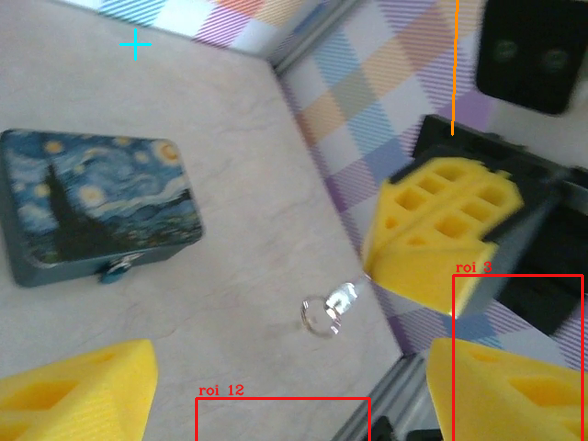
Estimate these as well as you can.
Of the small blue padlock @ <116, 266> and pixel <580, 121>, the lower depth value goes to pixel <580, 121>.
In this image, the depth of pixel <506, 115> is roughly 16.4cm.
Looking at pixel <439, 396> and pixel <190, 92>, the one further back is pixel <190, 92>.
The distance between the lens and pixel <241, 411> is 43.9cm.
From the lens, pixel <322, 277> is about 65.4cm away.
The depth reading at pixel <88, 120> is 44.9cm.
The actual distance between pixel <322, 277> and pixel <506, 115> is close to 51.3cm.
